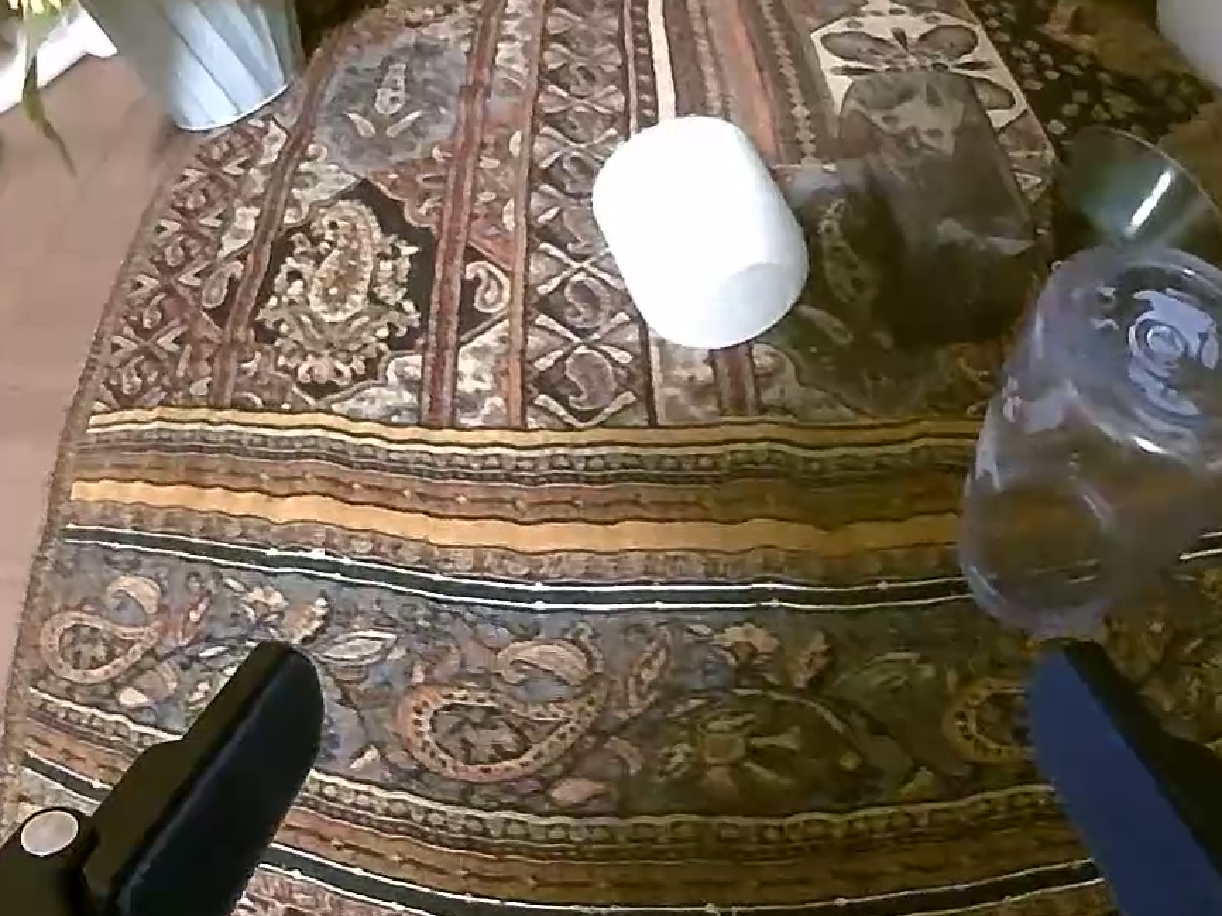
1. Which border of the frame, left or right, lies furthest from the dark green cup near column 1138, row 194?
left
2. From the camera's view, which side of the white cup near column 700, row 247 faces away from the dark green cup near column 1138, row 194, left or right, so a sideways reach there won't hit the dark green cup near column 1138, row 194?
left
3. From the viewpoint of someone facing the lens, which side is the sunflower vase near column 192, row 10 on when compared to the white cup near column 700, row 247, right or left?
right
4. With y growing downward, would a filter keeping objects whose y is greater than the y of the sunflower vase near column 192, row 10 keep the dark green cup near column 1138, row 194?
yes
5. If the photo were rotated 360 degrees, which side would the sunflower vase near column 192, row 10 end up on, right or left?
left
